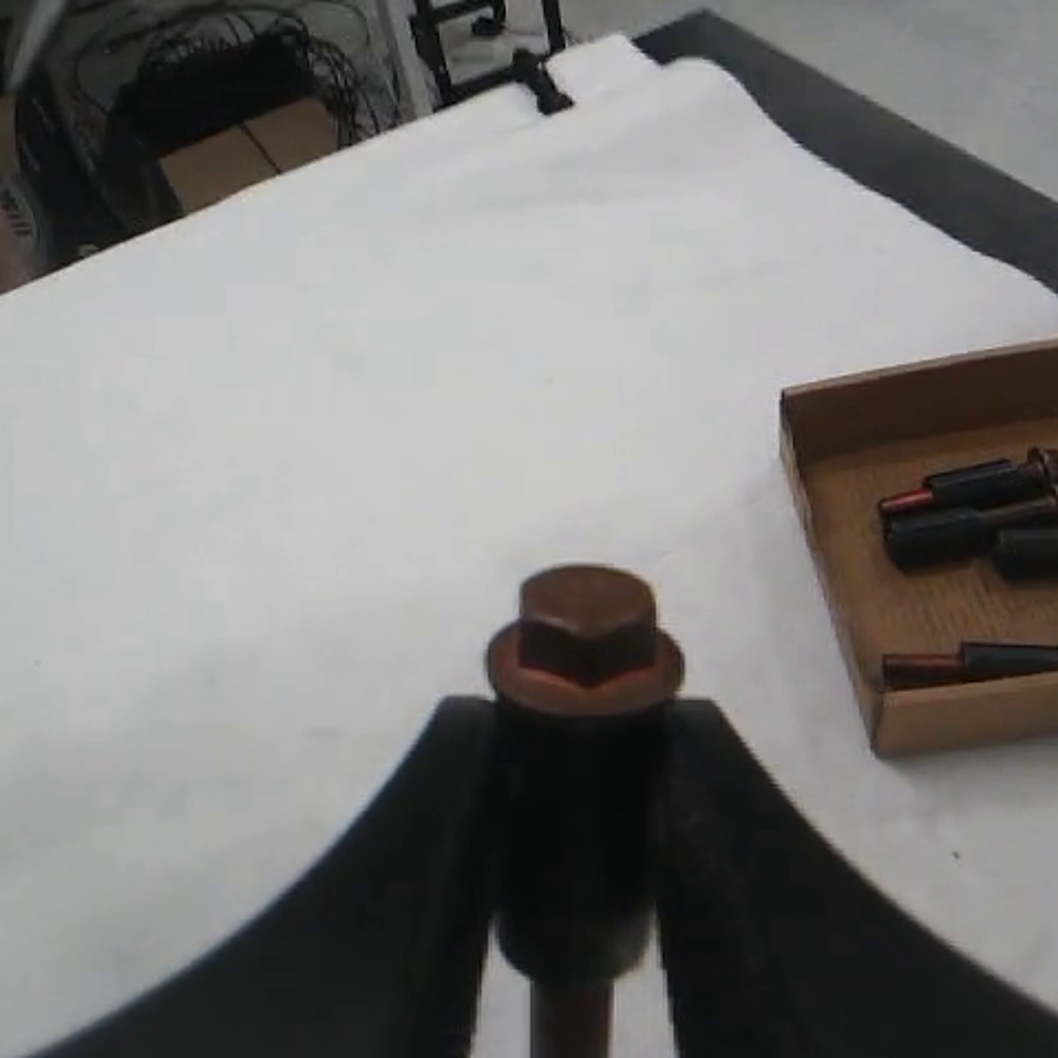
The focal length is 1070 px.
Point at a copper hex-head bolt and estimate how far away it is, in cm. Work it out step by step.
Position in the image: (586, 652)
Edge pixels: (493, 641), (672, 641)
Span in the image = 672 - 493 = 179 px
Physical span ≈ 1.9 cm
Distance = focal length × physical span / span in the image = 1070 × 1.9 / 179 = 11.4 cm
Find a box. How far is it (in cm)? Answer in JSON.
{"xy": [948, 414], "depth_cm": 46.1}
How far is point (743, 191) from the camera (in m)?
0.618
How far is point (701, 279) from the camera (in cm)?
57.0
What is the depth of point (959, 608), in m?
0.412
